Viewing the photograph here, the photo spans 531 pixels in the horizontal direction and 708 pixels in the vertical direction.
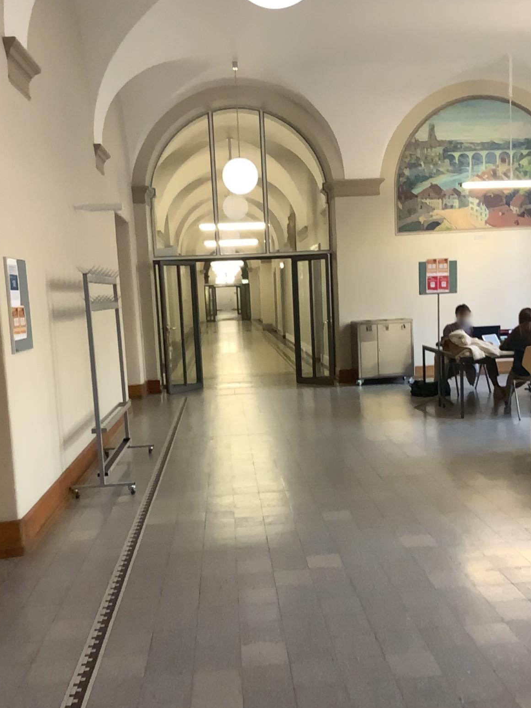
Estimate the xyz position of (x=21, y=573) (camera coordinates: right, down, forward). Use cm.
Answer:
(-136, 123, 409)

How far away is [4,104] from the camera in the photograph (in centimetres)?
495

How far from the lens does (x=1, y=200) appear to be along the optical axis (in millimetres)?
4752

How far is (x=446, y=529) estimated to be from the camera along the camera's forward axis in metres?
4.44

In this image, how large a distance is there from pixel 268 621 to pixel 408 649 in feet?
2.21

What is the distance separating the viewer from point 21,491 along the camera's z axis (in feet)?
15.7

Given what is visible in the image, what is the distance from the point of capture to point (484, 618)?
3246 millimetres

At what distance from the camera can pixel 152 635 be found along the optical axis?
3275 millimetres

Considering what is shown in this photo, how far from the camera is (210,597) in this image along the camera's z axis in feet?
11.9

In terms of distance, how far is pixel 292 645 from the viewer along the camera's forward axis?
10.2 feet

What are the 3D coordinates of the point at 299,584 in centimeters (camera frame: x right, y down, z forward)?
(18, 119, 375)

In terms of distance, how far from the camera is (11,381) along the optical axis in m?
4.62

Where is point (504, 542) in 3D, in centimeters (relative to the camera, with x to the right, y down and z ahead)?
(138, 109, 416)
